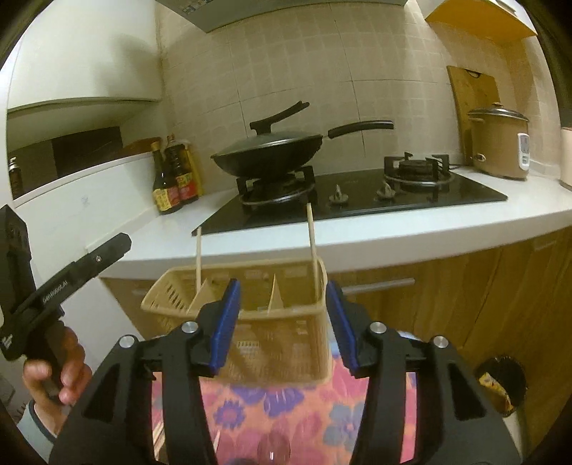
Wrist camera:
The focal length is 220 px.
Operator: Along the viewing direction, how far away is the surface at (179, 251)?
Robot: Maybe 38.1 cm.
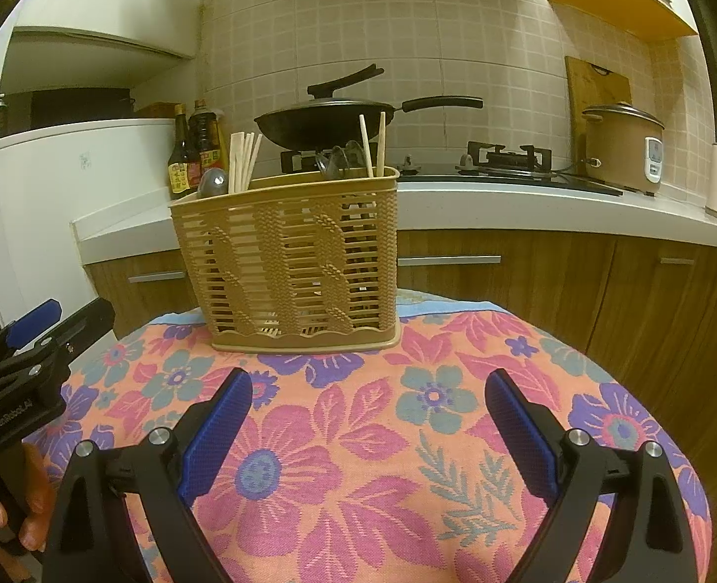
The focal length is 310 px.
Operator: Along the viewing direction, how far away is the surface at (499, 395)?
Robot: Maybe 9.2 cm.
